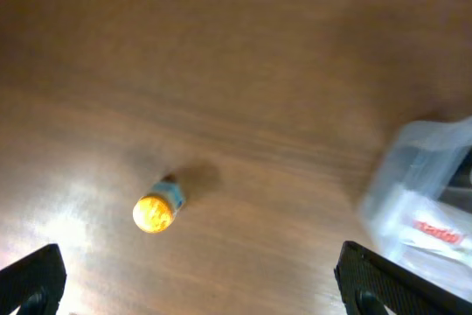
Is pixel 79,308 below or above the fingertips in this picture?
below
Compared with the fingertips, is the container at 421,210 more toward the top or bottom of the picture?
top
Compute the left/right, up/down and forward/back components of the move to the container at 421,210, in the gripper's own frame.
0.207 meters right; 0.089 meters down; 0.147 meters forward
